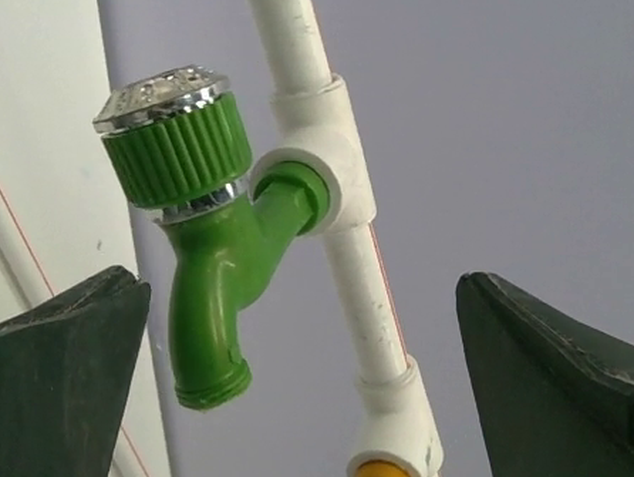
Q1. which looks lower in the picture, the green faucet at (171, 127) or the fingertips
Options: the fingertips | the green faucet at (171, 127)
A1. the fingertips

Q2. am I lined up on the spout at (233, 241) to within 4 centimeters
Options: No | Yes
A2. Yes

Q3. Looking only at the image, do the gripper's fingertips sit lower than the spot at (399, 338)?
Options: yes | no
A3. no

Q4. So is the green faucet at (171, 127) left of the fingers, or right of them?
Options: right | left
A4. left

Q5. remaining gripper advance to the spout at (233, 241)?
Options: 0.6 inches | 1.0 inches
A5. 0.6 inches

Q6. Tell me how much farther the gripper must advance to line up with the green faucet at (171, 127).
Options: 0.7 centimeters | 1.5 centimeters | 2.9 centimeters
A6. 2.9 centimeters

